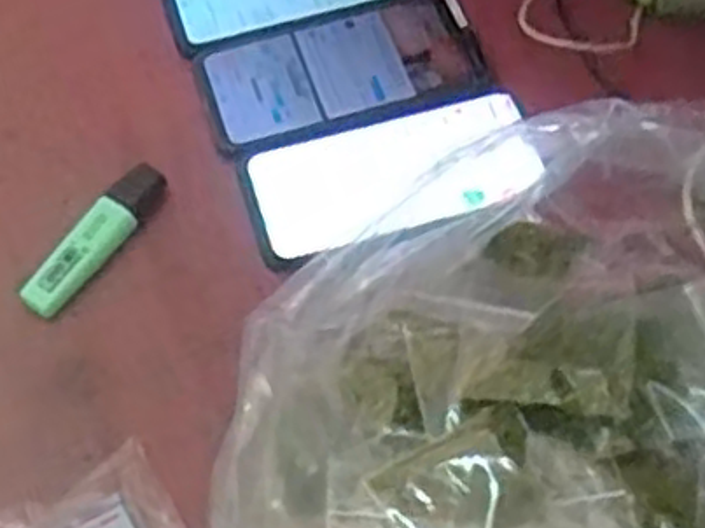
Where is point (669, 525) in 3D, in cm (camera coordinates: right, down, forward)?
(11.8, 9.9, 41.0)

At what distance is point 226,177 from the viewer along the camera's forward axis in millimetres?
613

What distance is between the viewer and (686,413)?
1.411ft

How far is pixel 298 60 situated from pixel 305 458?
271 mm

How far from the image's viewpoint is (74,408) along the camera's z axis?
1.791ft

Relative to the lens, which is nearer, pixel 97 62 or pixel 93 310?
pixel 93 310

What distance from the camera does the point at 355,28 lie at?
0.654 metres

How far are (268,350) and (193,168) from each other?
0.214 meters

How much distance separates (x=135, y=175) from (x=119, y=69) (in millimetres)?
83

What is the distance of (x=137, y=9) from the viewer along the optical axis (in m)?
0.664

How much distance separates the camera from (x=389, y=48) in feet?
2.115

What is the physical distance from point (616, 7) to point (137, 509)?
0.417 m

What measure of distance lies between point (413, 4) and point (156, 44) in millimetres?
162

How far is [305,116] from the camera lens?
0.625 m

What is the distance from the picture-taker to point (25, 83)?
0.652 meters

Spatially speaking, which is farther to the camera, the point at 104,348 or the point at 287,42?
the point at 287,42

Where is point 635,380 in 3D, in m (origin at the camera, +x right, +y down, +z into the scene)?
(0.112, 0.047, 0.434)

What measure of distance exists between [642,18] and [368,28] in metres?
0.168

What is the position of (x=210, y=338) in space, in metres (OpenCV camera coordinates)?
(-0.079, 0.041, 0.580)

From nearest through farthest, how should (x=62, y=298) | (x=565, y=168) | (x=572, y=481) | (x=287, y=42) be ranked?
(x=572, y=481) → (x=565, y=168) → (x=62, y=298) → (x=287, y=42)

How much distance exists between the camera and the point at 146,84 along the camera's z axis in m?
0.636

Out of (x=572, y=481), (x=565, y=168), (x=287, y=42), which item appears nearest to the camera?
(x=572, y=481)

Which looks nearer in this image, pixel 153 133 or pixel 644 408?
pixel 644 408
